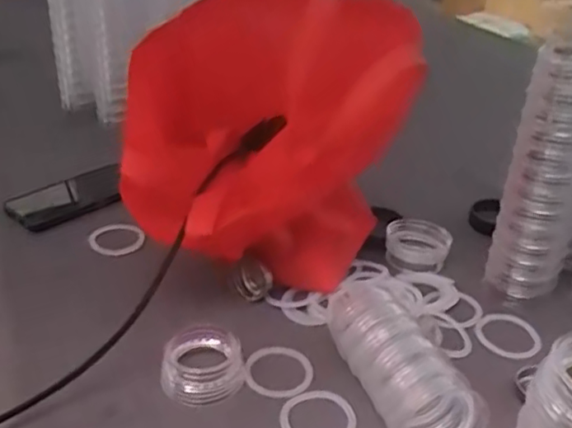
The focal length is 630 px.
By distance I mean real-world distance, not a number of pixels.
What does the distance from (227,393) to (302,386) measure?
0.063 meters

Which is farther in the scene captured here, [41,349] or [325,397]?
[41,349]

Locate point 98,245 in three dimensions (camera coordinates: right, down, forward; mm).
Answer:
(-206, 34, 687)

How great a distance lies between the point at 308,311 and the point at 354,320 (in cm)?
9.6

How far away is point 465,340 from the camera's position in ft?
1.918

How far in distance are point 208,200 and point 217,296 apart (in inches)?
4.61

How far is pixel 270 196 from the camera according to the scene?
543 millimetres

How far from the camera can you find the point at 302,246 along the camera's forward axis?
0.605 m

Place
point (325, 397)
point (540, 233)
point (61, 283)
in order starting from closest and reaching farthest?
point (325, 397), point (540, 233), point (61, 283)

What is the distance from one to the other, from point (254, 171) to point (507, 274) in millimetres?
272

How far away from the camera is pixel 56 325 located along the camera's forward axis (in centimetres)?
70.2

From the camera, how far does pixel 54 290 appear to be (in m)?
0.681

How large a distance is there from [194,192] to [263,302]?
0.136m

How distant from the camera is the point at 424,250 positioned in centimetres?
67.4

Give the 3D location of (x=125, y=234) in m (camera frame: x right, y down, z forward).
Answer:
(-0.180, 0.023, 0.705)

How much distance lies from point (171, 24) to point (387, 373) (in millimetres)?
335

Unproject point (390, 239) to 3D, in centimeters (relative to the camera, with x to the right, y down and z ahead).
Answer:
(11.4, 2.8, 69.0)

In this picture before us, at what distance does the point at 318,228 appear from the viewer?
598 mm

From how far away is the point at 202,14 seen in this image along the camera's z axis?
562 mm

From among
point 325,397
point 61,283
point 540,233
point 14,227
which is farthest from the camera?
point 14,227

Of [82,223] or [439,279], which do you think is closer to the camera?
[439,279]

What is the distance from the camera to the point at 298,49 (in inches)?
20.94
